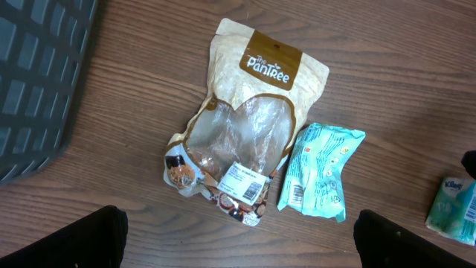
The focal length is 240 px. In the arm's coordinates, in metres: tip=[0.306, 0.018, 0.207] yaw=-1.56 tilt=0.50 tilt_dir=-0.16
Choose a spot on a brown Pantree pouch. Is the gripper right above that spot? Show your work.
Brown Pantree pouch: at (225, 156)
Where the gripper would land: (222, 170)
Offset right in the image: about 0.003 m
Offset up in the image: about 0.016 m
Image right, in the arm's axes = (cos(yaw), sin(yaw)) = (cos(-1.56), sin(-1.56)) = (0.011, -1.000)
Image up, in the arm's axes = (-sin(yaw), cos(yaw)) = (1.000, 0.011)
Move = offset right * image right + offset up * image up = 0.003 * (0.011, -1.000) + 0.016 * (1.000, 0.011) = (0.016, -0.003) m
Target = tip + move = (0.306, 0.018) + (0.016, -0.003) = (0.322, 0.015) m
Distance to move = sqrt(0.016^2 + (-0.003)^2) = 0.016 m
Lined up (within 0.02 m)? 0.016 < 0.02, so yes
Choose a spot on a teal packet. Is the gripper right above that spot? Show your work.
Teal packet: at (328, 144)
Where the gripper would land: (222, 170)
Offset right in the image: about 0.124 m
Offset up in the image: about 0.031 m
Image right, in the arm's axes = (cos(yaw), sin(yaw)) = (cos(-1.56), sin(-1.56)) = (0.011, -1.000)
Image up, in the arm's axes = (-sin(yaw), cos(yaw)) = (1.000, 0.011)
Move = offset right * image right + offset up * image up = 0.124 * (0.011, -1.000) + 0.031 * (1.000, 0.011) = (0.032, -0.124) m
Target = tip + move = (0.306, 0.018) + (0.032, -0.124) = (0.338, -0.106) m
Distance to move = sqrt(0.032^2 + (-0.124)^2) = 0.128 m
Lined up (within 0.02 m)? 0.128 >= 0.02, so no
